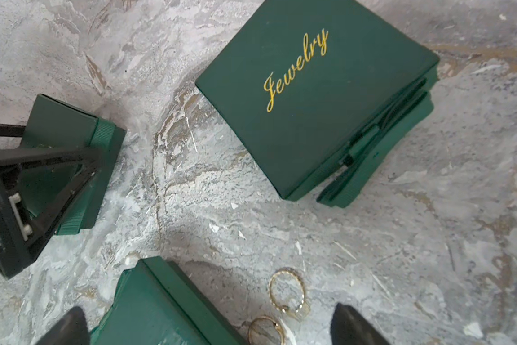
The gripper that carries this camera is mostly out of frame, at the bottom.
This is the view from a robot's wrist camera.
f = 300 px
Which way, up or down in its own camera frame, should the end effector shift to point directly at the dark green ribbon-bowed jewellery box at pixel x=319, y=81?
Up
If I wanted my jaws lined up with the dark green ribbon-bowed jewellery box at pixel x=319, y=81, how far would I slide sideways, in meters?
0.050 m to the right
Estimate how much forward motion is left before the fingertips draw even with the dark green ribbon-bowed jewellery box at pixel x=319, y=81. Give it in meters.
0.084 m
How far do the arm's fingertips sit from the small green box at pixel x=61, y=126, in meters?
0.200 m
